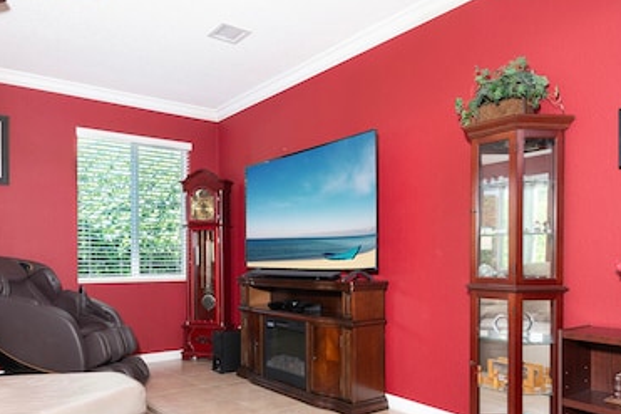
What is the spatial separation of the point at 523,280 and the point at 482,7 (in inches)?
66.6

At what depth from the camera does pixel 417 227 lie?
3515mm

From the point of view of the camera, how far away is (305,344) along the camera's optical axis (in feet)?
12.3

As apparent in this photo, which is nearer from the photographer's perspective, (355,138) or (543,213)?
(543,213)

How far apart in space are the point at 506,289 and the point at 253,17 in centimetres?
248

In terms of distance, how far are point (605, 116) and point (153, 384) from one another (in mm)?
3734

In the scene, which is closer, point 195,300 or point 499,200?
point 499,200

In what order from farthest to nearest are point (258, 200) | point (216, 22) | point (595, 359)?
point (258, 200), point (216, 22), point (595, 359)

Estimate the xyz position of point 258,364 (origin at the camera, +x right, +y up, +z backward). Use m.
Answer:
(-0.45, -1.36, -4.19)

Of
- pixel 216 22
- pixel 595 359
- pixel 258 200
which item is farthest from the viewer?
pixel 258 200

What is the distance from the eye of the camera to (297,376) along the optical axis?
3799 millimetres

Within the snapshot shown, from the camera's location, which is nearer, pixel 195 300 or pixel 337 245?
pixel 337 245

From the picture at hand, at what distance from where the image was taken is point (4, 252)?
4354mm

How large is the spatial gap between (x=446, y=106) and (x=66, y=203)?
11.6 ft

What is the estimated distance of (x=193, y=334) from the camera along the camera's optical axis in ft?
16.5

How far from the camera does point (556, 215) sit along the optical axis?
8.98 feet

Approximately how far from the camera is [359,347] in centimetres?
343

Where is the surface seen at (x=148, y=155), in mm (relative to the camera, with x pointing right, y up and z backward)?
(-1721, 530, -5320)

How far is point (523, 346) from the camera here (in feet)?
8.76

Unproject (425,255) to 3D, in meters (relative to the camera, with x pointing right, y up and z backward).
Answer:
(0.77, -0.34, -3.44)

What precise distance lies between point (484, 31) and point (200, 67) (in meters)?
2.40

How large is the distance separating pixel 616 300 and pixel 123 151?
14.6 ft

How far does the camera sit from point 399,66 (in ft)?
12.3
